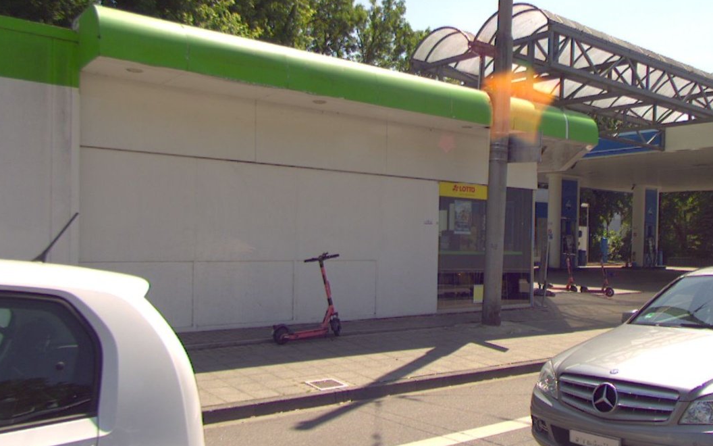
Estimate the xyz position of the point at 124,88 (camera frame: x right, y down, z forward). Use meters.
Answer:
(-3.02, -1.69, 9.20)

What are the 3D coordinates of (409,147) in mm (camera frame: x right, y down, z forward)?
(949, -1275, 11863)

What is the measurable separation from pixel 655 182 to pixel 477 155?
27989 mm

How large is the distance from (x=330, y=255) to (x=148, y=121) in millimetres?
3000

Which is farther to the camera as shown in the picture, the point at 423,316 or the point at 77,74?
the point at 423,316

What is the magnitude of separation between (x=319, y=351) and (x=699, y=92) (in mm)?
14837

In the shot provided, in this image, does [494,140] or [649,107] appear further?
[649,107]

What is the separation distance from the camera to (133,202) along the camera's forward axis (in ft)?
30.3

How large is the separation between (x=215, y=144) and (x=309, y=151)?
1.55 metres

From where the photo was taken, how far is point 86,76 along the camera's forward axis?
29.3ft

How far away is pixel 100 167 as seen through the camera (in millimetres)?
9006

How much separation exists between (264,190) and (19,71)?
3484 millimetres

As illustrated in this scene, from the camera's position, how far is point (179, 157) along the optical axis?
9.60m

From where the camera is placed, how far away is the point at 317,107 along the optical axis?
10.8 metres

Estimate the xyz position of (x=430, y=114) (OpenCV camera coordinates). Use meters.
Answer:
(1.20, -1.68, 10.82)

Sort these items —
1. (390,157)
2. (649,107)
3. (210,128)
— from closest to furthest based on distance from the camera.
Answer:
1. (210,128)
2. (390,157)
3. (649,107)

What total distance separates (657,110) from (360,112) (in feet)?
39.7

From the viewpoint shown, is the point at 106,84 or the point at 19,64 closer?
the point at 19,64

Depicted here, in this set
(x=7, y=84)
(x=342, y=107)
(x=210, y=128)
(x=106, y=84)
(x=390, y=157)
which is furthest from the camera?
(x=390, y=157)

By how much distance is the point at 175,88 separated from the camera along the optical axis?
9560 mm

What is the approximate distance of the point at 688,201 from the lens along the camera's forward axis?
55.7 meters

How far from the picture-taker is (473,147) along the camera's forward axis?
12.7m

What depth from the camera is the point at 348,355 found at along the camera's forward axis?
8.66 metres
